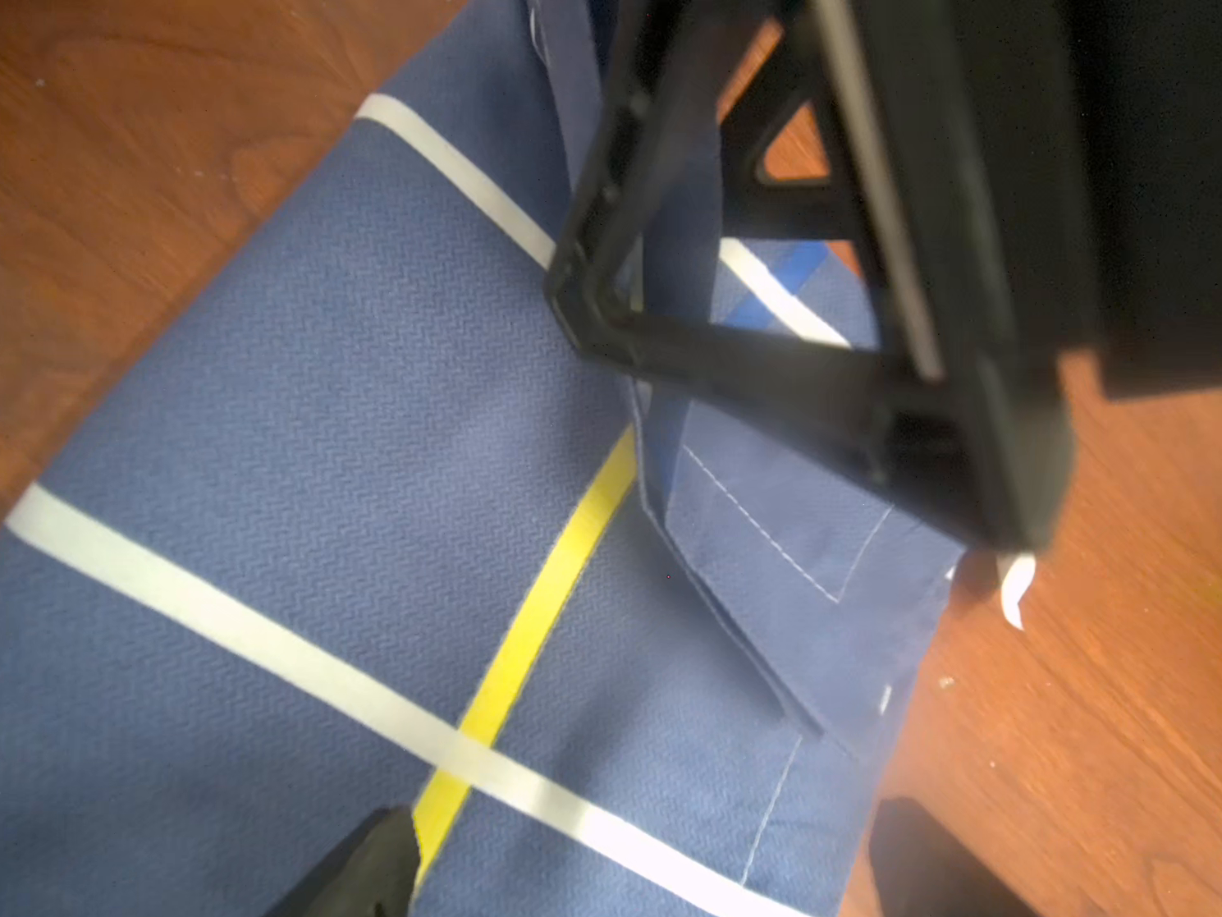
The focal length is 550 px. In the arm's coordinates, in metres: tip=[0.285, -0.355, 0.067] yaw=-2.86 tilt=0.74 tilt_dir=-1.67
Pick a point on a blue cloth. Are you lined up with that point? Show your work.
Blue cloth: pixel (351, 442)
Spot straight below the gripper: (592, 745)
Error right in the image ≈ -0.062 m
Error up in the image ≈ 0.068 m
Image right, in the arm's axes = (cos(yaw), sin(yaw)) = (cos(-2.86), sin(-2.86)) = (-0.961, -0.278)
Image up, in the arm's axes = (-sin(yaw), cos(yaw)) = (0.278, -0.961)
Move = error right * image right + error up * image up = -0.062 * (-0.961, -0.278) + 0.068 * (0.278, -0.961) = (0.078, -0.048) m
New position = tip + move = (0.285, -0.355) + (0.078, -0.048) = (0.363, -0.403) m
Length of the move = sqrt(0.078^2 + (-0.048)^2) = 0.092 m
Lined up (within 0.02 m)? 0.092 >= 0.02, so no
